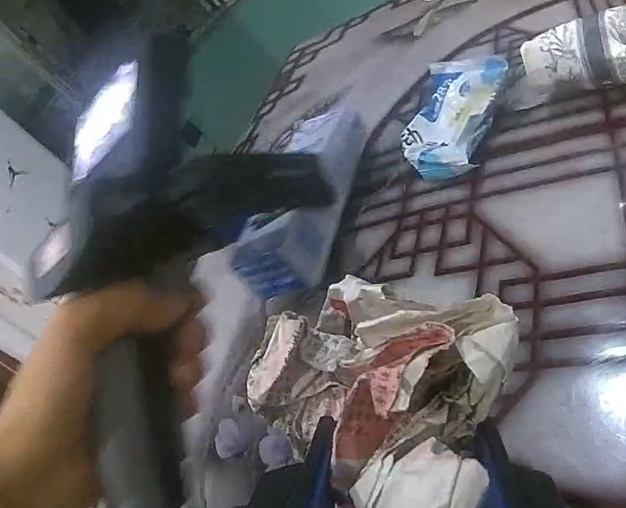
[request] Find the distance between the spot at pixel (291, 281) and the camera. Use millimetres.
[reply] 276
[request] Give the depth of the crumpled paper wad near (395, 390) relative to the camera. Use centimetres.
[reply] 10.5
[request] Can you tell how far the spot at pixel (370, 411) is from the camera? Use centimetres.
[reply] 10.6
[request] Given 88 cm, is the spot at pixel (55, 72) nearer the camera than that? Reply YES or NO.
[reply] NO
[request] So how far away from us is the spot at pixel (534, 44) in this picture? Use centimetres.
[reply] 24.2
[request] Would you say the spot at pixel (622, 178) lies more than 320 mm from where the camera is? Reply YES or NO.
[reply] NO
